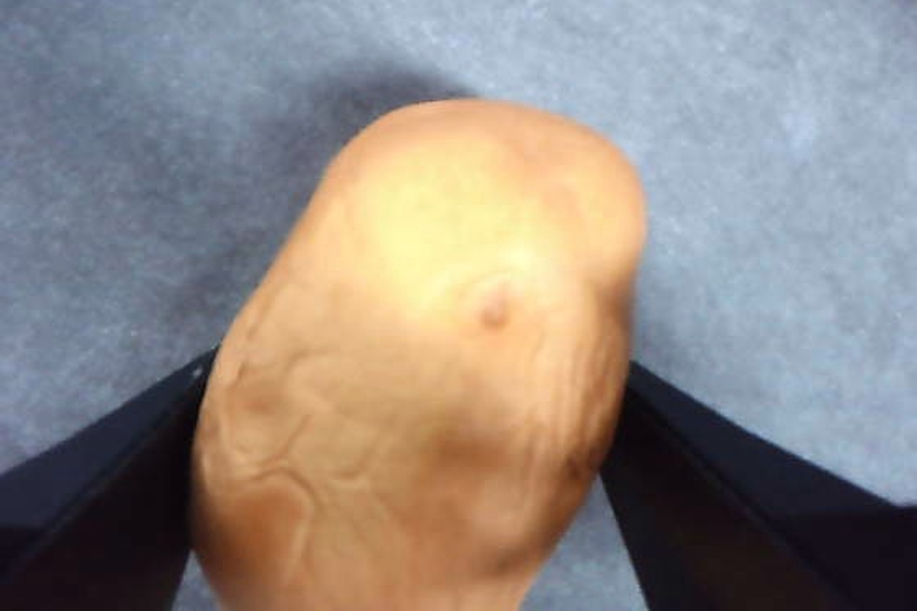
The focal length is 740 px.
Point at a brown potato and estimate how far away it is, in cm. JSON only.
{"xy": [424, 366], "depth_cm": 8.9}
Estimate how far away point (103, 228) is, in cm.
15.5
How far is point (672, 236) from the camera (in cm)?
14.9
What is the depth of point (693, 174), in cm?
14.9
